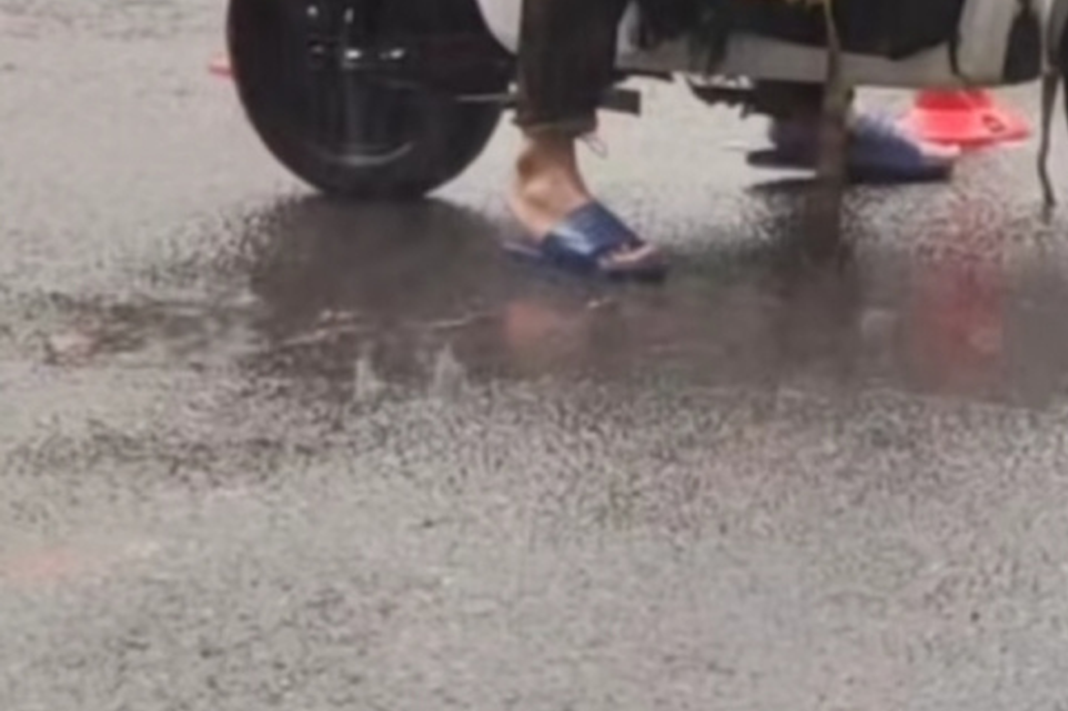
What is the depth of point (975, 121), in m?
7.492
